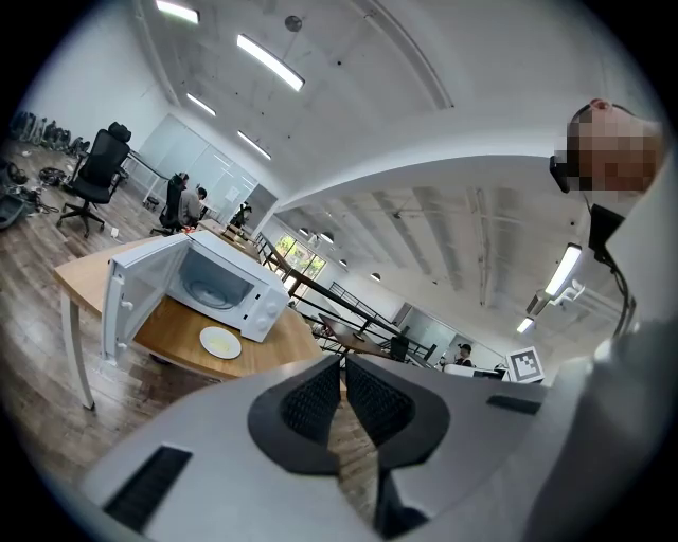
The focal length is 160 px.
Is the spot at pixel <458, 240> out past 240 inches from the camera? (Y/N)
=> N
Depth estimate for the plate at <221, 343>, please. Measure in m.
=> 0.455 meters
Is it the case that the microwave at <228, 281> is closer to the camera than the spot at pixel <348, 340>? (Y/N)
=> Y
